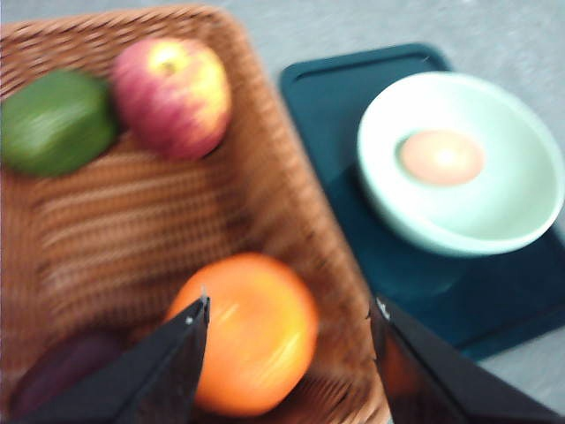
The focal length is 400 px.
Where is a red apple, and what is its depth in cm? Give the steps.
Position in the image: (171, 87)
Edge pixels: (171, 38), (171, 157)
Size in pixels = 157 - 38 = 119 px
Real size ≈ 7.6 cm
Depth = focal length * real size / size in pixels = 400 * 7.6 / 119 = 25.5 cm
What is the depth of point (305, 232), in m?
0.23
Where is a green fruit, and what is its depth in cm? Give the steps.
Position in the image: (59, 123)
Edge pixels: (60, 70), (60, 174)
Size in pixels = 174 - 70 = 104 px
Real size ≈ 6.4 cm
Depth = focal length * real size / size in pixels = 400 * 6.4 / 104 = 24.6 cm
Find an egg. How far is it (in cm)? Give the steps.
Position in the image: (440, 156)
Edge pixels: (400, 157), (483, 157)
Size in pixels = 483 - 400 = 83 px
Real size ≈ 6.6 cm
Depth = focal length * real size / size in pixels = 400 * 6.6 / 83 = 31.8 cm
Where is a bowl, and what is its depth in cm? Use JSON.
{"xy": [493, 214], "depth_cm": 30.3}
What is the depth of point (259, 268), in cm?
20.8
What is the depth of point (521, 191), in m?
0.30
